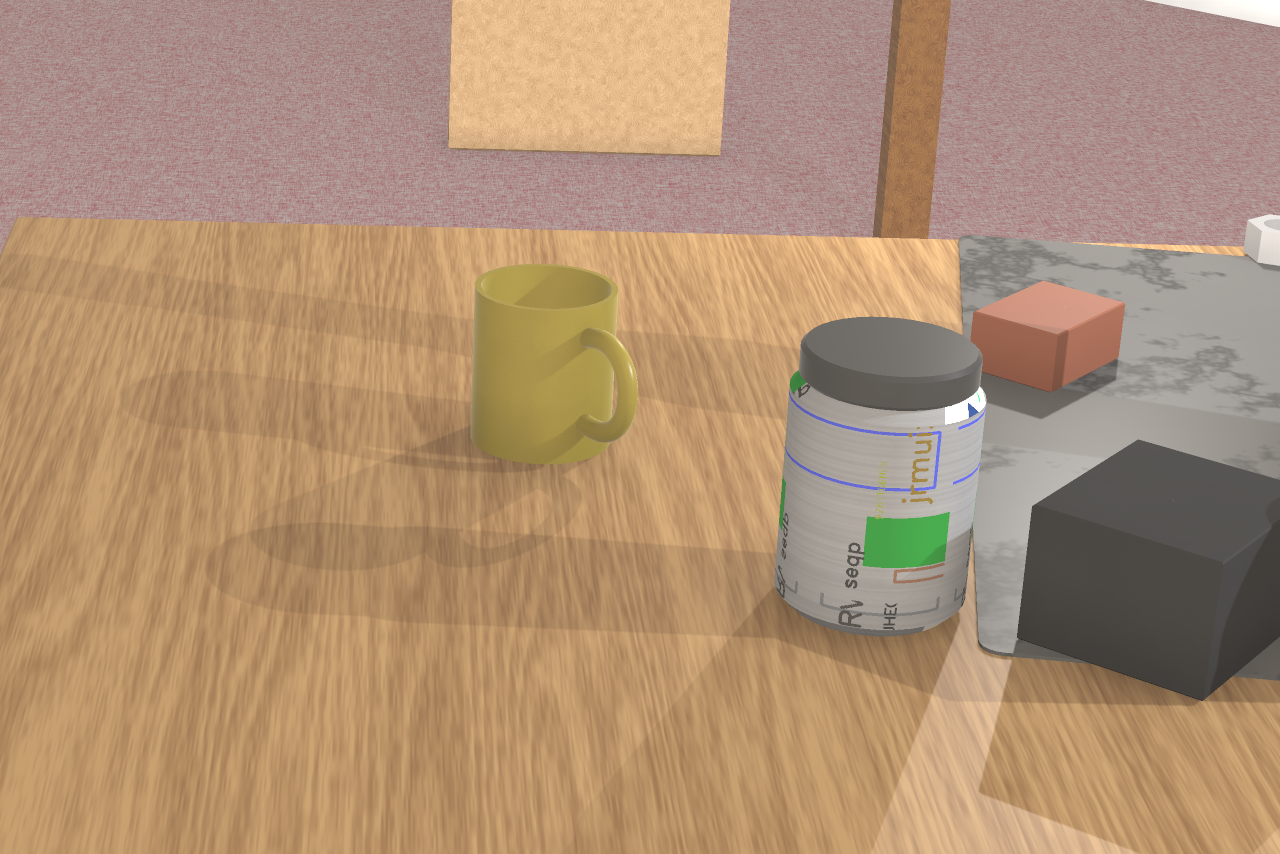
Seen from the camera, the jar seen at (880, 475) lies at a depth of 1.10 meters.
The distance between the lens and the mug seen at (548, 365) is 1.27 meters.
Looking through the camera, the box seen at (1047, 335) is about 1.40 meters away.
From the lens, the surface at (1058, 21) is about 5.04 meters away.
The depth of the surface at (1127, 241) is 3.78 meters.
